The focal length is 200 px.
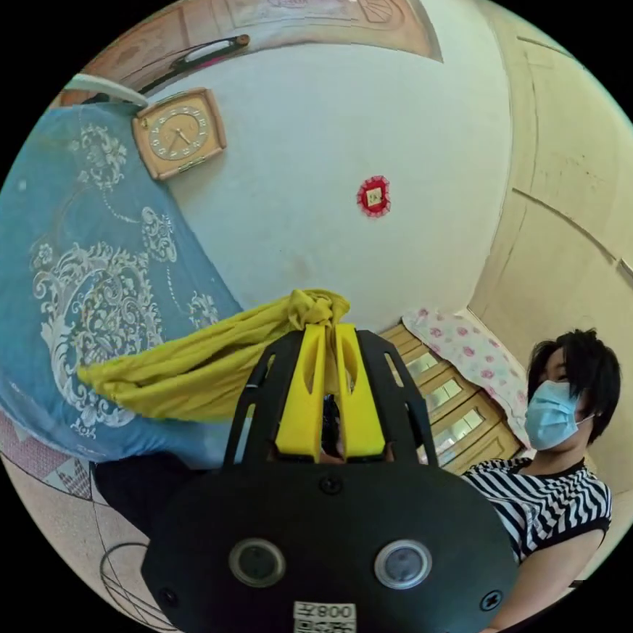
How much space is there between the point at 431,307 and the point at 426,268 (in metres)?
0.839

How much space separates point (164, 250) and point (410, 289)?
7.860 feet

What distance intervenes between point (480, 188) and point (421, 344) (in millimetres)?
2059

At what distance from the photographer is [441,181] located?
4.665ft

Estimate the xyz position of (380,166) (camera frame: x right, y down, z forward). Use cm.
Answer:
(44.9, -112.5, 123.9)

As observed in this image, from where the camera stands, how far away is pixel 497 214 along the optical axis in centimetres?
188.7

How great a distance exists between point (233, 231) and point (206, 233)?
18.7 centimetres

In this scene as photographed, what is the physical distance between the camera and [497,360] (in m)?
1.864

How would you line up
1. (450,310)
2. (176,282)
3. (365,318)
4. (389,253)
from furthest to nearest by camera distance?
(450,310)
(365,318)
(389,253)
(176,282)

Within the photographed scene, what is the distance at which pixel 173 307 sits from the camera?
2.344ft

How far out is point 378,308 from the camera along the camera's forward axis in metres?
2.325

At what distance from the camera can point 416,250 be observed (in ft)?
6.251

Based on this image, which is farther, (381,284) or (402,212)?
(381,284)

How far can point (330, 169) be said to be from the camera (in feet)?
3.873

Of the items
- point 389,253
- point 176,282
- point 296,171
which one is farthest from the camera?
point 389,253

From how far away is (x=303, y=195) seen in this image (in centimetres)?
125.6

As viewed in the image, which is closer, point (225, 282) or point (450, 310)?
point (225, 282)

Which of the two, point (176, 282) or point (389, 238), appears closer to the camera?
point (176, 282)

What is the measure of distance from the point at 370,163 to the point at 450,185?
943 mm

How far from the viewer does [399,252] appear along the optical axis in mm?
1861

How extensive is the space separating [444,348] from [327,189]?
2.214 meters

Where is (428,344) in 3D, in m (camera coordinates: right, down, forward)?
(1.427, 0.337, 2.341)

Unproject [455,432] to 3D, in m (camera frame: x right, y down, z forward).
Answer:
(1.538, 1.271, 1.687)
